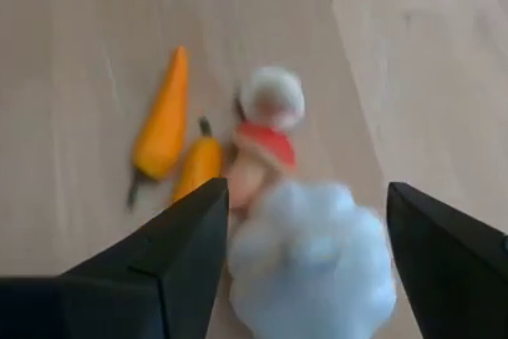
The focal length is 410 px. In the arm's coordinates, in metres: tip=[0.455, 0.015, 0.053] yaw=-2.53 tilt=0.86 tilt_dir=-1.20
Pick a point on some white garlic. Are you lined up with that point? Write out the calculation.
White garlic: pixel (311, 254)
Going straight down, the gripper lands at: (287, 215)
Gap right in the picture ≈ 0.002 m
Gap up in the picture ≈ -0.014 m
Picture right, in the arm's axes = (cos(yaw), sin(yaw)) = (cos(-2.53), sin(-2.53)) = (-0.819, -0.574)
Picture up, in the arm's axes = (-sin(yaw), cos(yaw)) = (0.574, -0.819)
Move = gap right × picture right + gap up × picture up = 0.002 × (-0.819, -0.574) + (-0.014) × (0.574, -0.819) = (-0.010, 0.010) m
Target = tip + move = (0.455, 0.015) + (-0.010, 0.010) = (0.445, 0.025) m
Length of the move = √((-0.010)² + 0.010²) = 0.014 m
Lined up (within 0.02 m)? 0.014 < 0.02, so yes
